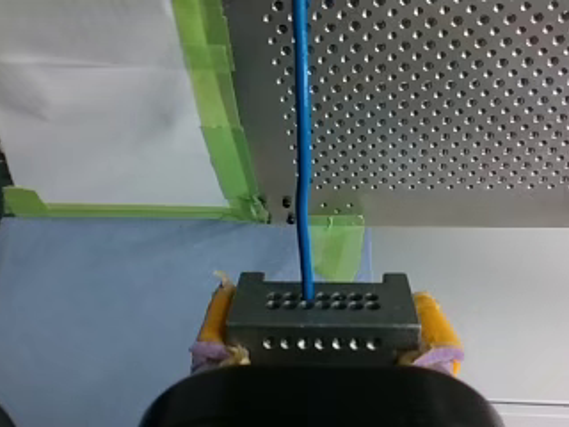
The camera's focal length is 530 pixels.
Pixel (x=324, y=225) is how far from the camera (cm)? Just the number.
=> 63.7
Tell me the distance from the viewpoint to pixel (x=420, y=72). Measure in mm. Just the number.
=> 459
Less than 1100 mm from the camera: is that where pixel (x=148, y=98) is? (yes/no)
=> Yes.
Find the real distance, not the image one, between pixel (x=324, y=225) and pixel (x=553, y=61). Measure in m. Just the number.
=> 0.301
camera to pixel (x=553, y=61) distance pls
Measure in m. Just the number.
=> 0.437
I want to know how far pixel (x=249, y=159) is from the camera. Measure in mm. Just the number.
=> 570
